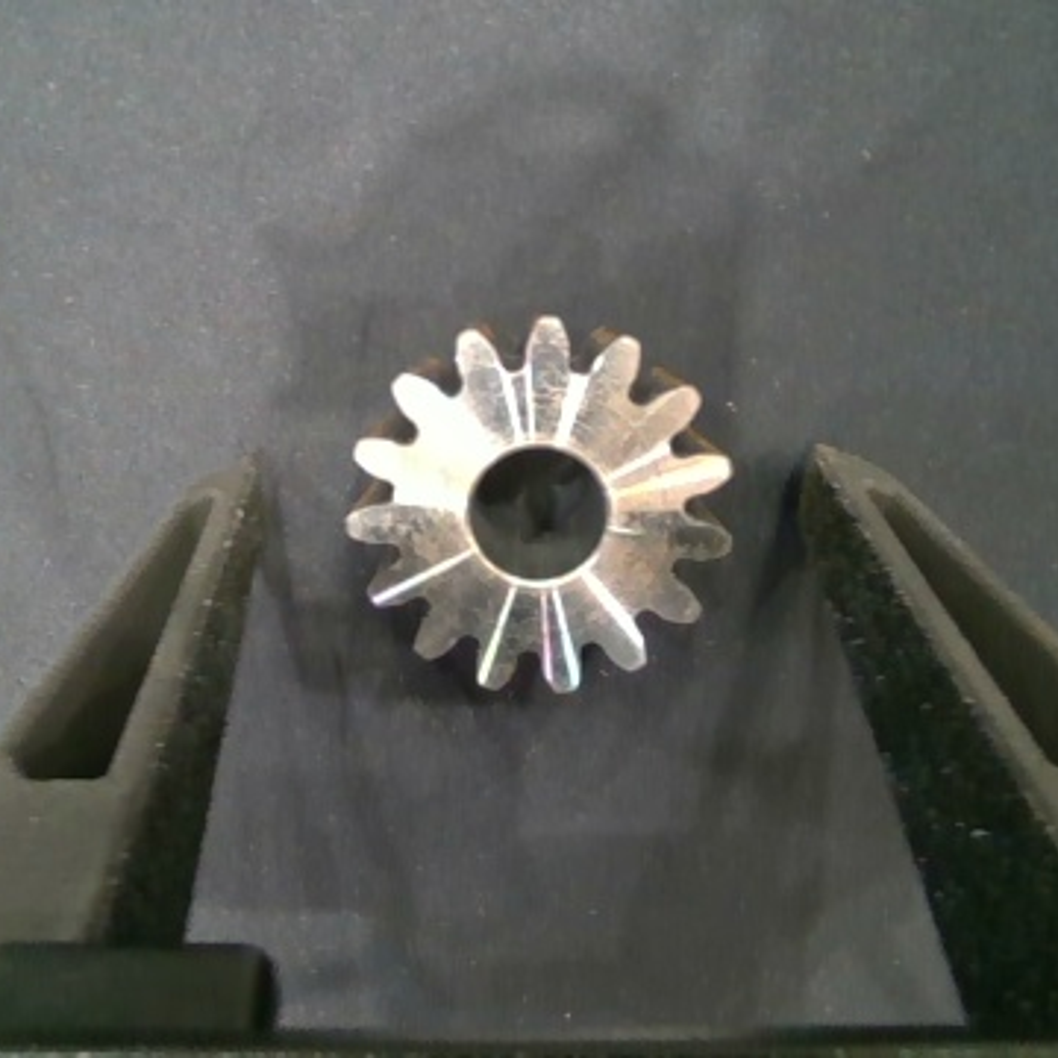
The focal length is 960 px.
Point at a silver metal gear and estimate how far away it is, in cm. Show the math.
Location: (536, 445)
Edge pixels: (539, 321), (539, 656)
Span in the image = 656 − 321 = 335 px
Actual span ≈ 4.0 cm
Depth = focal length × actual span ÷ span in the image = 960 × 4.0 ÷ 335 = 11.5 cm
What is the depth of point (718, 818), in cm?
13.9
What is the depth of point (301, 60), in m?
0.12
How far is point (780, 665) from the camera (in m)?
0.13
